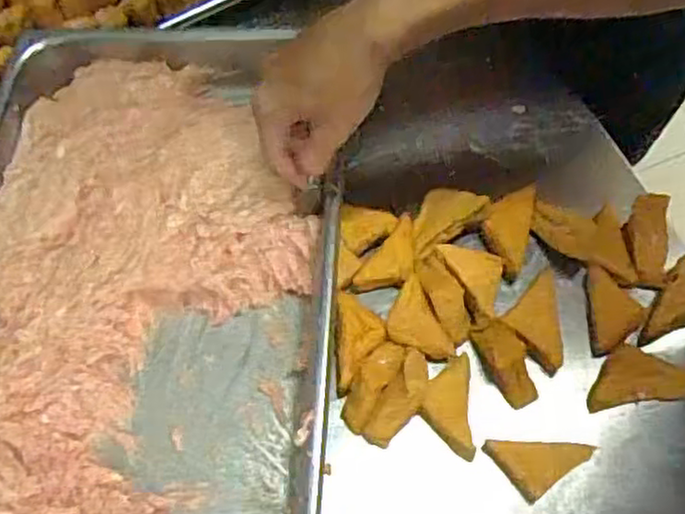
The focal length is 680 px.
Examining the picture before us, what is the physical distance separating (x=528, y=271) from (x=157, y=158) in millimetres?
352

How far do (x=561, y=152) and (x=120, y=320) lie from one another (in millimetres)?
444

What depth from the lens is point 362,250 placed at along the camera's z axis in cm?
59.9

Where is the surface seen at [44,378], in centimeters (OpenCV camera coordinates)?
(-24.0, 9.7, 54.9)

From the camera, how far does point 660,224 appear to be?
565mm

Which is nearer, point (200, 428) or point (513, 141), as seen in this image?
point (200, 428)

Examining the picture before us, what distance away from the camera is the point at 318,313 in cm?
56.1

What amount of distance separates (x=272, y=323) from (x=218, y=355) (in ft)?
0.18

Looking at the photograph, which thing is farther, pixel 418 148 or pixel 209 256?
pixel 418 148

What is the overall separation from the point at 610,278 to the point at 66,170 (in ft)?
1.63

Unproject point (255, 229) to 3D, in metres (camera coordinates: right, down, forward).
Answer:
(-0.074, -0.023, 0.578)

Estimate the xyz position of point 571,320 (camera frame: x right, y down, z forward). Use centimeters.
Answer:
(19.6, 5.4, 57.9)

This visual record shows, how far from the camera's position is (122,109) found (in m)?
0.65

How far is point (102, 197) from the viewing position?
2.015ft

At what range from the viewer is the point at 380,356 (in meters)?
0.56

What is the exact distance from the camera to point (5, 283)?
0.58 meters

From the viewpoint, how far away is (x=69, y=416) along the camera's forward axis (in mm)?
549

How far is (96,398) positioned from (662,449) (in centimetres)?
46.1

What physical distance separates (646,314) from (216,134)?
1.343ft

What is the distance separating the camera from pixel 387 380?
535 mm

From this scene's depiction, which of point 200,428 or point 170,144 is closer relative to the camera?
point 200,428
